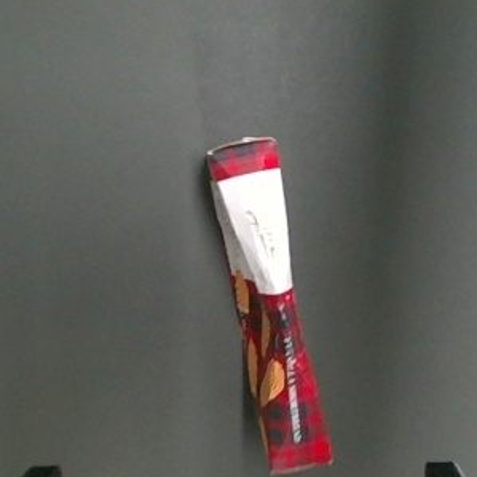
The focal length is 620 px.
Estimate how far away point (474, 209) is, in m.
0.492
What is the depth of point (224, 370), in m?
0.489
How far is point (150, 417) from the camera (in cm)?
48.8
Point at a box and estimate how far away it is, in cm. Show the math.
Location: (268, 308)
Opposite edges: (239, 140), (298, 470)
Apparent size = √((298 - 239)² + (470 - 140)²) = 335 px
Real size ≈ 21.1 cm
Distance from the camera = focal length · real size / apparent size = 620 · 21.1 / 335 = 39.1 cm
